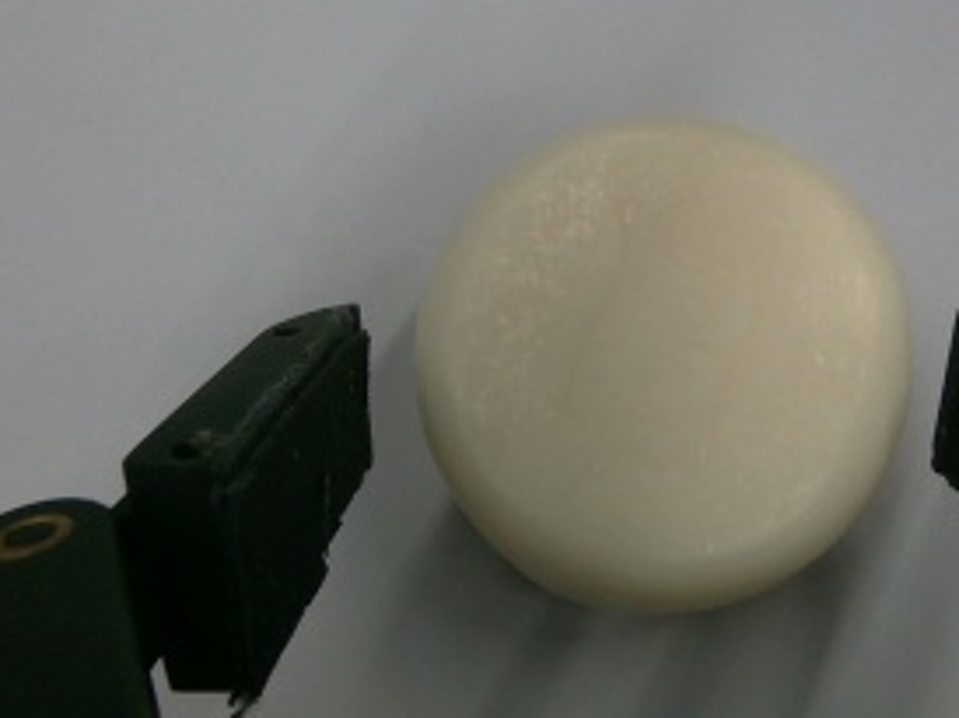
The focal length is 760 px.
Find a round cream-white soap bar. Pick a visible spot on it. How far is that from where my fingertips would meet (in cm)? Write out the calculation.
Where the fingertips would meet: at (653, 352), depth ~ 11.4 cm
Round cream-white soap bar: at (663, 316), depth ~ 9.6 cm
Forward = object depth - fingertip depth = 9.6 - 11.4 = -1.8 cm
Right of the fingertips ~ 0.0 cm
Down from the fingertips ~ -0.6 cm
Total distance = sqrt(forward**2 + right**2 + down**2) = sqrt((-1.8)**2 + 0.0**2 + (-0.6)**2) = 1.9 cm
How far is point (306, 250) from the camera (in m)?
0.143
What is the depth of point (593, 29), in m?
0.156
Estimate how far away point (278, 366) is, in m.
0.079
